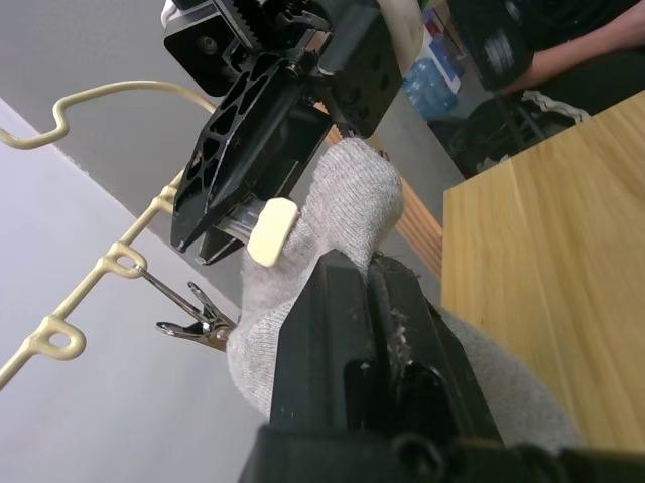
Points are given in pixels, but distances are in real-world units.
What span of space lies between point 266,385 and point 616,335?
1.068ft

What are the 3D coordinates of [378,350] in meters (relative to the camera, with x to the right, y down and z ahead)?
(0.010, 0.019, 0.067)

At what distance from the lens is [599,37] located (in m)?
0.84

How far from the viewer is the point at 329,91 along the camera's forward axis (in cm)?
12.6

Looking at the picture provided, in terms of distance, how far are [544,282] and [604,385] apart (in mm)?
126

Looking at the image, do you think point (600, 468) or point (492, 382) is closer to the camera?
point (600, 468)

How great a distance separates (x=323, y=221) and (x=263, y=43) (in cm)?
7.8

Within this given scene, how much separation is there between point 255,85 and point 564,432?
0.13m

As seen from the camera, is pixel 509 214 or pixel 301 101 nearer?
pixel 301 101

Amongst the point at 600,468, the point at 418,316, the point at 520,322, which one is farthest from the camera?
the point at 520,322

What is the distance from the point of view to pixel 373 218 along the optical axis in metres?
0.09

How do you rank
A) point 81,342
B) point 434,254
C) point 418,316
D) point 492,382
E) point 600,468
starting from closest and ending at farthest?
point 600,468 → point 418,316 → point 492,382 → point 81,342 → point 434,254

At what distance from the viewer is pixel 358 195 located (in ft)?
0.32

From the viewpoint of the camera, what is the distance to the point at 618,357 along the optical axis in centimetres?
30.1

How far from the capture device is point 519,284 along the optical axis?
42.5 centimetres

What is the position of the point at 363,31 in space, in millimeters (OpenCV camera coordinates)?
(13, -64, 120)

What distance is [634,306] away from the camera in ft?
1.04

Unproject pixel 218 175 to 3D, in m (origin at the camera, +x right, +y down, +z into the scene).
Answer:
(-0.031, -0.019, 0.120)

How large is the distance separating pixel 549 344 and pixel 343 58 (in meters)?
0.34

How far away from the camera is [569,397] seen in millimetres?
309

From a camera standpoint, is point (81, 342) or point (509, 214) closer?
point (81, 342)

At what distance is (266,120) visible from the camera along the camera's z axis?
0.410 ft

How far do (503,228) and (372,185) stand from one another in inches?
18.32
